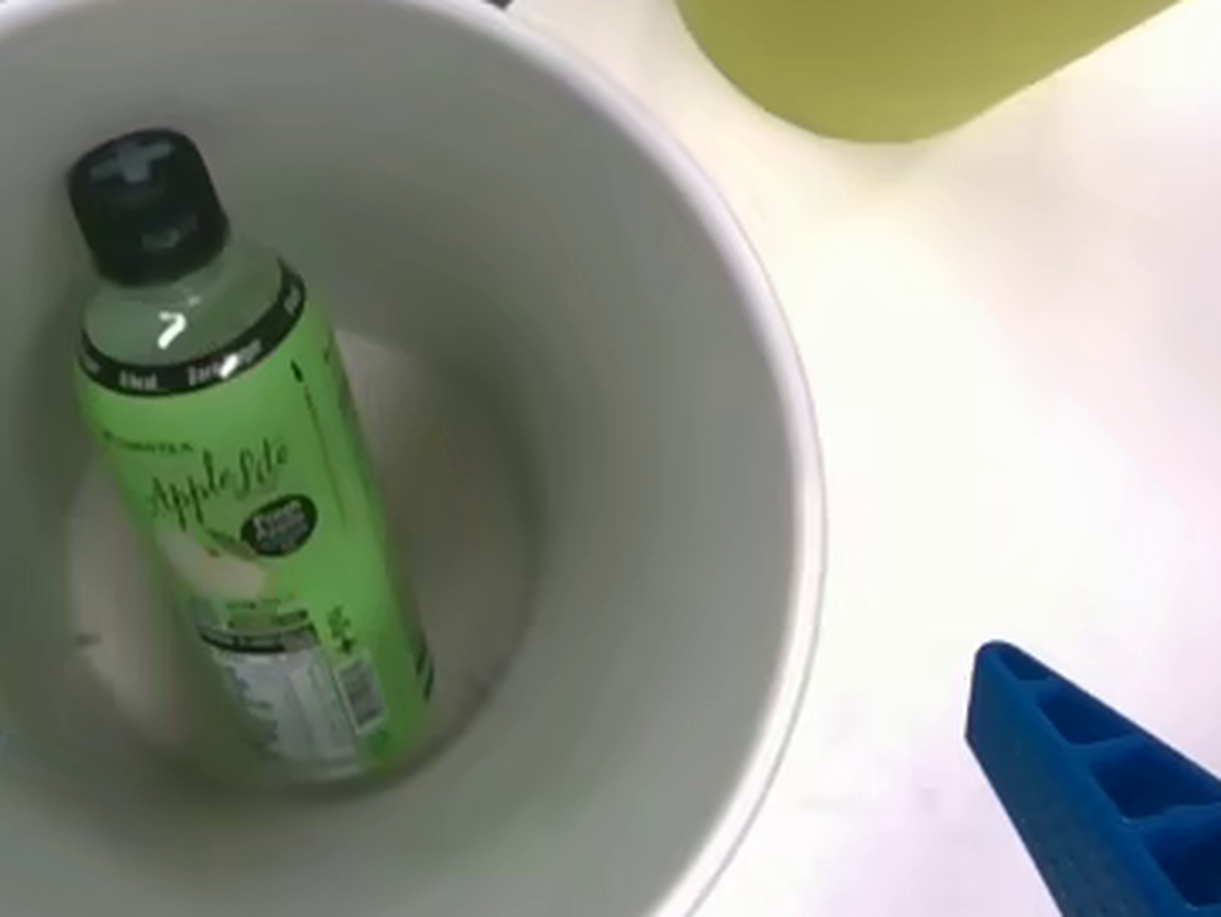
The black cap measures 3.0 cm across.
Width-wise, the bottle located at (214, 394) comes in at 5.8 cm.
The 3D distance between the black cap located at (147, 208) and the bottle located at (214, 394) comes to 4.5 cm.
